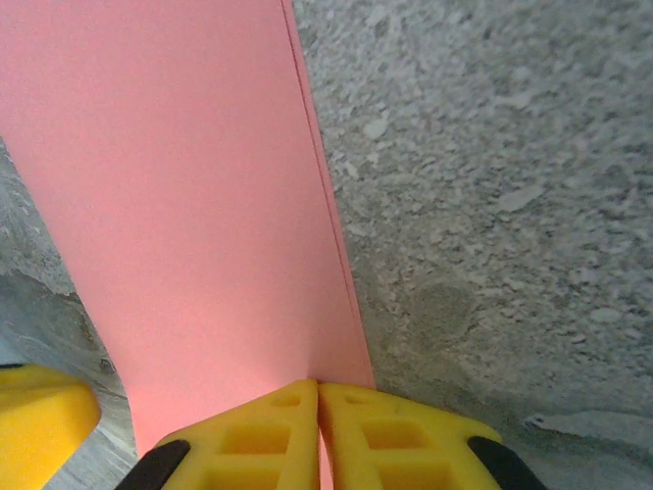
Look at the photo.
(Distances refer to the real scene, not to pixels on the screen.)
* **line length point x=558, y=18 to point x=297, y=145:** 40 millimetres.
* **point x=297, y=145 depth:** 68 millimetres.
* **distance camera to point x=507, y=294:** 61 millimetres.
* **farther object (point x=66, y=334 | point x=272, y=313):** Point x=66, y=334.
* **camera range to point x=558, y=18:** 45 millimetres.
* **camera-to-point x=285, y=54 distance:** 63 millimetres.
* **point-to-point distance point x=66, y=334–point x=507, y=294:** 155 millimetres.
